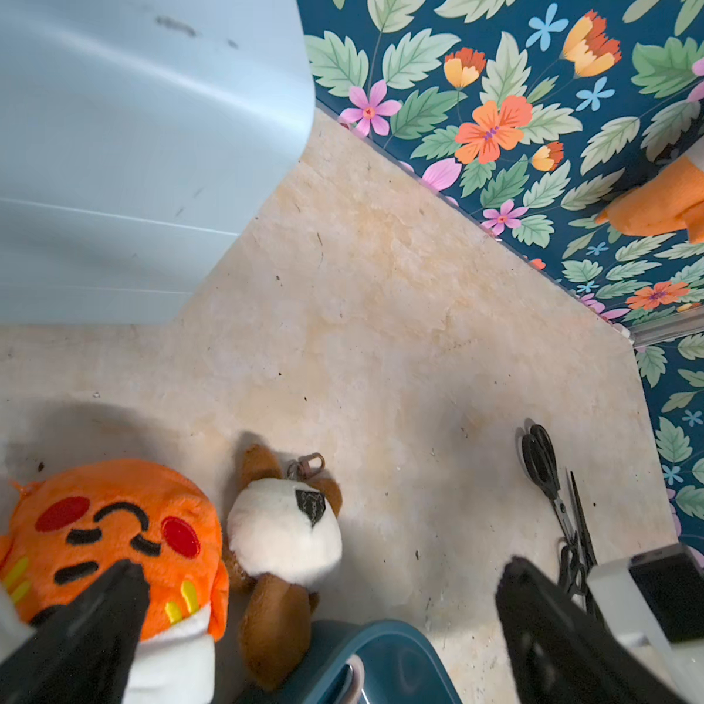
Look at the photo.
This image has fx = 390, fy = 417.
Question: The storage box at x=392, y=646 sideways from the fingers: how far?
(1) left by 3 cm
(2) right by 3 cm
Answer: (2)

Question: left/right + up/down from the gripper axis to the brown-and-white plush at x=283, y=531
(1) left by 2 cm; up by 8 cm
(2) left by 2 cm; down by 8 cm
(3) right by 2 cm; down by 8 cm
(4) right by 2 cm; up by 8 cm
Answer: (2)

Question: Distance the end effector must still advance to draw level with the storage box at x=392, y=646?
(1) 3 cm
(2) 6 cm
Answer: (2)

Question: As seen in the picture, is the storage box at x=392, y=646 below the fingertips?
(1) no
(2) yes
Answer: (2)

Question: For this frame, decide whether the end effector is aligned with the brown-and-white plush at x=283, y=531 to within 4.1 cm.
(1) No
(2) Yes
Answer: (1)

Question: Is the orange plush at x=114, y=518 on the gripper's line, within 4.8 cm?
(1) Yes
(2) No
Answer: (2)

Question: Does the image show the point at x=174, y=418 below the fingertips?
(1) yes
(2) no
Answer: (2)

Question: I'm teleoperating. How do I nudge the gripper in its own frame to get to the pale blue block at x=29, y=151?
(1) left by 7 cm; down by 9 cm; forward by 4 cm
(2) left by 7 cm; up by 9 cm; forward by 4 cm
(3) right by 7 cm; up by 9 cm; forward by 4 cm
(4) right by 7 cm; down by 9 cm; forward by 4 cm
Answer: (2)

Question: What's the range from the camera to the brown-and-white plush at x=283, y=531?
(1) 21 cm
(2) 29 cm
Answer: (1)

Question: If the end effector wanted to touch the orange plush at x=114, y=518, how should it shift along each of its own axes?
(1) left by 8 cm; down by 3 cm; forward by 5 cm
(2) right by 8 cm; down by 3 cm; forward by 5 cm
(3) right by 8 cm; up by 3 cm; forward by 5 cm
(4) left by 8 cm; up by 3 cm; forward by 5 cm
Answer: (1)

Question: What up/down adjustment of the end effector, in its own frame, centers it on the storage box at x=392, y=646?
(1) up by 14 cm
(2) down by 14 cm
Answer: (2)

